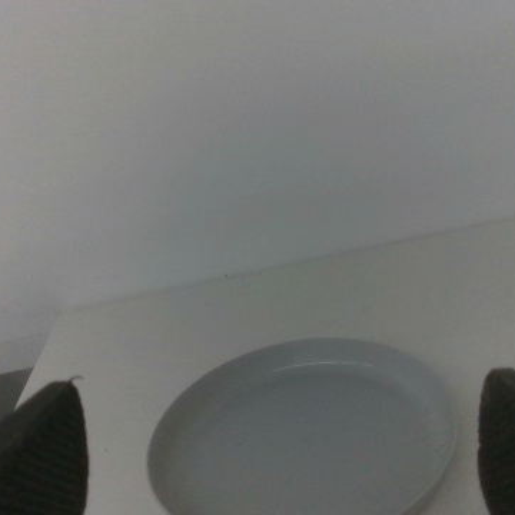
<question>How far forward is the light grey bowl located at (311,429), measured from the fingertips along where the gripper points? (Unit: inches)</question>
<answer>9.7in</answer>
<question>Up or down from the gripper's aim in the wrist cam: how far to the light grey bowl? (Unit: inches)</question>
<answer>down by 7.0in</answer>
<question>How much lateral travel brings the tool tip in line with the light grey bowl? (Unit: inches)</question>
<answer>right by 1.1in</answer>
